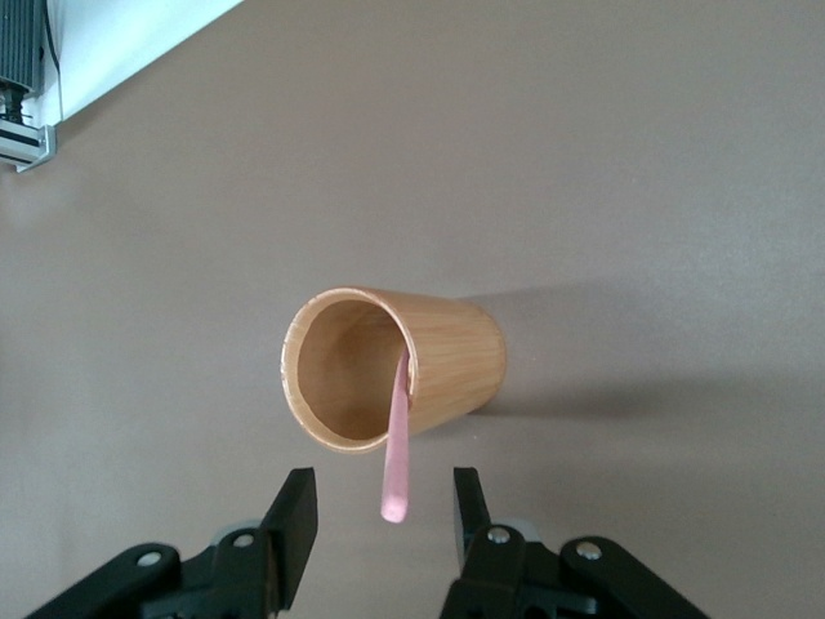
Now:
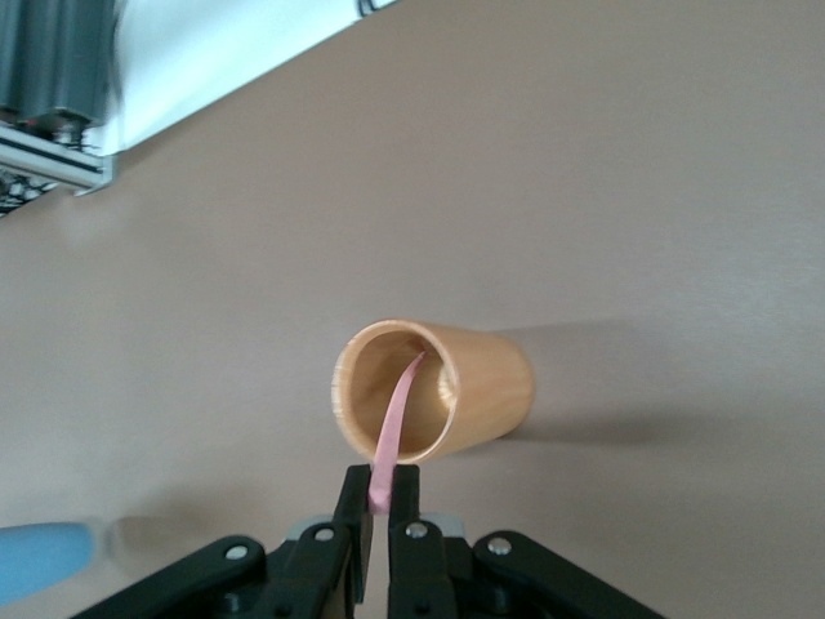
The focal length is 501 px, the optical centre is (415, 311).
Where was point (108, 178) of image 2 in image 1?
[49, 151]
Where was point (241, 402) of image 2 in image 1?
[196, 388]
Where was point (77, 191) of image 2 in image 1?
[18, 167]
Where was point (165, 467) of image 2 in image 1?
[120, 460]
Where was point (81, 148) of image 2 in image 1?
[20, 120]
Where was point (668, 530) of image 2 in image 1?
[657, 510]
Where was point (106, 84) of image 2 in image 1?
[41, 49]
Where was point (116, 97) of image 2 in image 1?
[53, 63]
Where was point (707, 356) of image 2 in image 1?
[697, 315]
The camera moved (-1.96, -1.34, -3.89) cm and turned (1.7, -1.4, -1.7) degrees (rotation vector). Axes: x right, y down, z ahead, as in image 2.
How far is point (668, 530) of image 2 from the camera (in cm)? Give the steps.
In image 1: (657, 510)
Lens distortion: small
With the camera's turn undone = (657, 510) rotated by (-1.7, 1.4, 1.7) degrees = (669, 537)
Shift in y = 537 - 530 = 7 px, too small to triangulate
Estimated depth ≈ 31.3 cm
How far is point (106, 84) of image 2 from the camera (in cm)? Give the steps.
In image 1: (41, 49)
Lens distortion: small
With the camera's turn undone = (41, 49) rotated by (-1.7, 1.4, 1.7) degrees = (73, 62)
Shift in x = 73 - 106 = -33 px
Pixels from centre = 73 - 415 = -342 px
Depth = (focal length × move right - pixels from centre × move ahead) / shift = (501 × (-1.96) - (-342) × (-3.89)) / (-33) = (-981.96 - 1330.38) / (-33) = -2312.34 / (-33) = 70.1 cm
